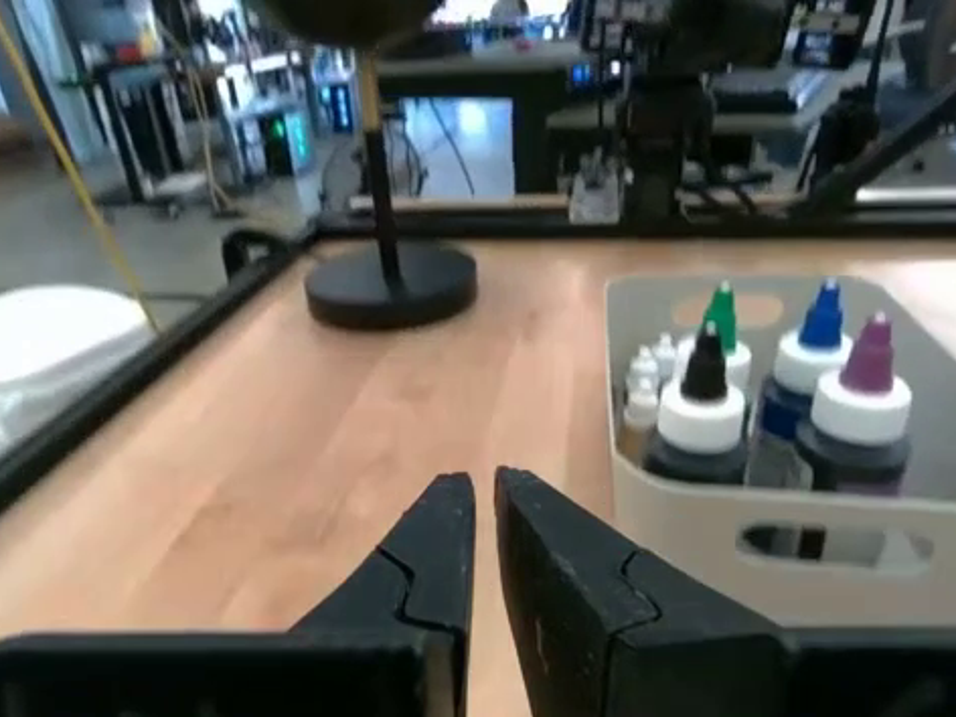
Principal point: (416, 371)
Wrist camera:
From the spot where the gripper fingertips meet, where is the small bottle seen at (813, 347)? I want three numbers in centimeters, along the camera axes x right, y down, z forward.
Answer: 14.2, -2.9, 14.1
